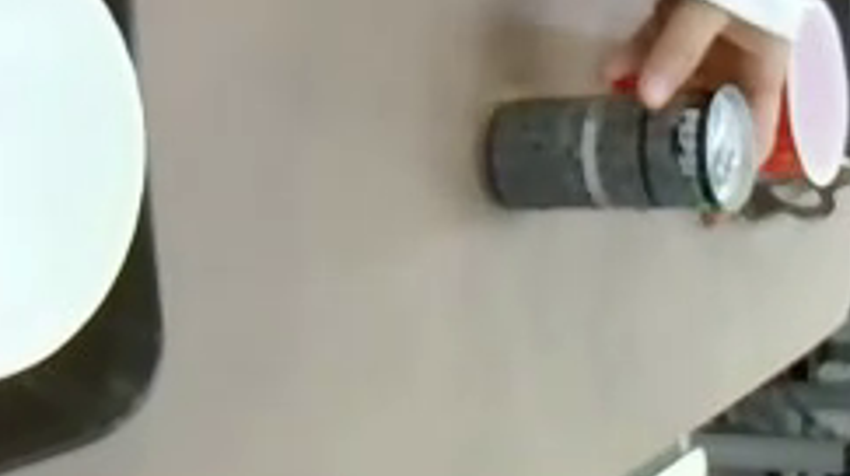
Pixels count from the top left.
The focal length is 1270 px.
The true width of the can located at [557, 155] is 4.8 centimetres.
A ruler laid along the can located at [557, 155] would read about 12.0 centimetres.
The range from the camera to the can located at [557, 155] is 54.0 centimetres.
